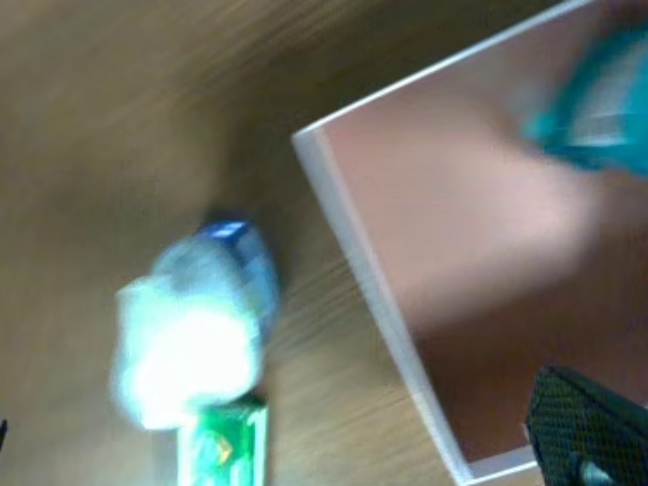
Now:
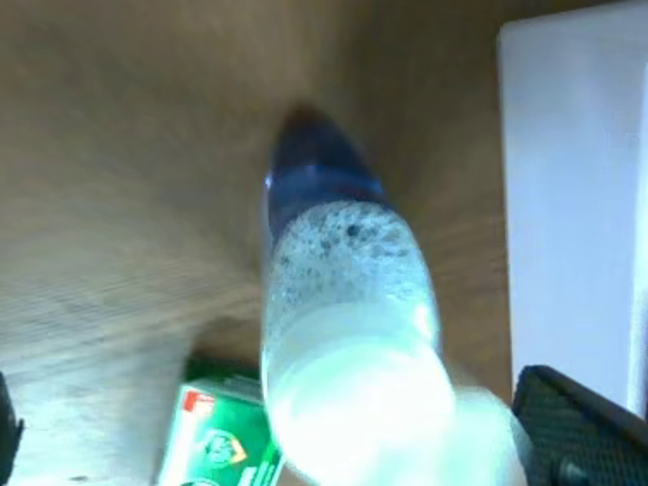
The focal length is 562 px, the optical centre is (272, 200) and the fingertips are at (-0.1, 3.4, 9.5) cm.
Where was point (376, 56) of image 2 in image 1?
[238, 169]
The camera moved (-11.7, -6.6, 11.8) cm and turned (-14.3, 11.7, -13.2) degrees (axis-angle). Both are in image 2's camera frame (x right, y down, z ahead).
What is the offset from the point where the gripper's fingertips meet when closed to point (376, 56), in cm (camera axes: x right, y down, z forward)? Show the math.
Match in image 1: (238, 169)
Lens distortion: small
Without the rotation = (238, 169) rotated by (14.3, -11.7, 13.2) degrees = (141, -1)
Parallax in x = 141 - 376 = -235 px
Pixels from centre = 141 - 272 = -131 px
Depth = (focal length × move right - pixels from centre × move ahead) / parallax = (562 × (-11.7) - (-131) × 11.8) / (-235) = (-6575.4 - (-1545.8)) / (-235) = -5029.6 / (-235) = 21.4 cm
Right of the camera = (x - centre x) × depth / focal length = (376 - 272) × 21.4 / 562 = 4.0 cm
Down from the camera = (y - centre y) × depth / focal length = (56 - 200) × 21.4 / 562 = -5.5 cm
From the fingertips = (right, down, depth) - fingertips = (4.0, -5.5, 21.4) - (-0.1, 3.4, 9.5) = (4.1, -8.9, 11.9) cm
Between the fingers? no
